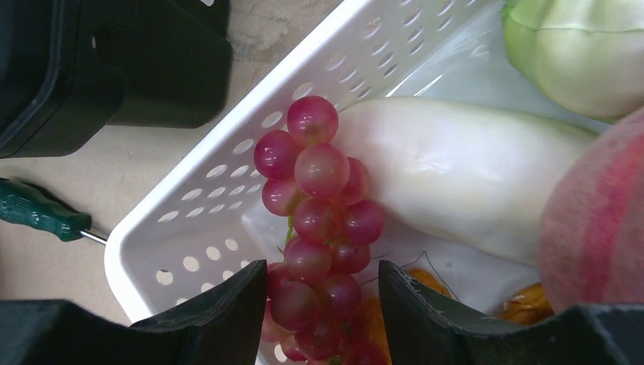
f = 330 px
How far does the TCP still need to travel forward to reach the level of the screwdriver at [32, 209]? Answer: ~7.4 centimetres
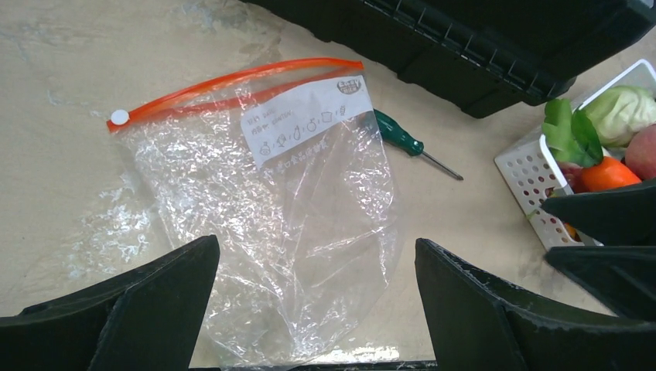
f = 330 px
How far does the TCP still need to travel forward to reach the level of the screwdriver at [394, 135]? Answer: ~22.8 centimetres
